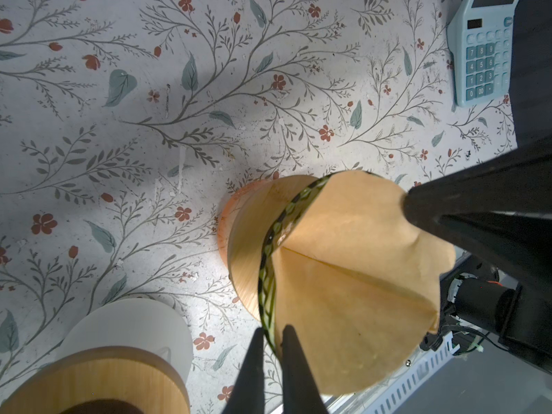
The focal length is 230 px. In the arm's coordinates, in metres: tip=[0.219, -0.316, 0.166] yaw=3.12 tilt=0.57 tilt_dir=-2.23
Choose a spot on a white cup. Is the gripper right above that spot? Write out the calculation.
White cup: at (131, 323)
Where the gripper would land: (217, 257)
Error right in the image ≈ -0.067 m
Error up in the image ≈ -0.026 m
Image right, in the arm's axes = (cos(yaw), sin(yaw)) = (cos(3.12), sin(3.12)) = (-1.000, 0.022)
Image up, in the arm's axes = (-sin(yaw), cos(yaw)) = (-0.022, -1.000)
Move = error right × image right + error up × image up = -0.067 × (-1.000, 0.022) + (-0.026) × (-0.022, -1.000) = (0.068, 0.025) m
Target = tip + move = (0.219, -0.316) + (0.068, 0.025) = (0.287, -0.291) m
Length of the move = √(0.068² + 0.025²) = 0.072 m
Lined up (within 0.02 m)? 0.072 ≥ 0.02, so no
